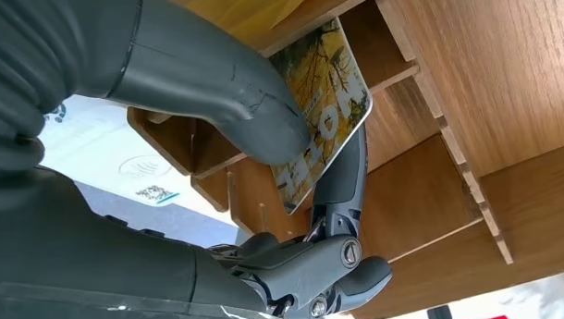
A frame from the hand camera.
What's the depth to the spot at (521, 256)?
21.3 cm.

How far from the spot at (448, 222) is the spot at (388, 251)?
3.8 cm.

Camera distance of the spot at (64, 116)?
21.3 cm.

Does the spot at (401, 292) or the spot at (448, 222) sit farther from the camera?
The spot at (401, 292).

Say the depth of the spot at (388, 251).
22.1 cm.

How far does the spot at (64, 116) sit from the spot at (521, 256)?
25.8 cm.

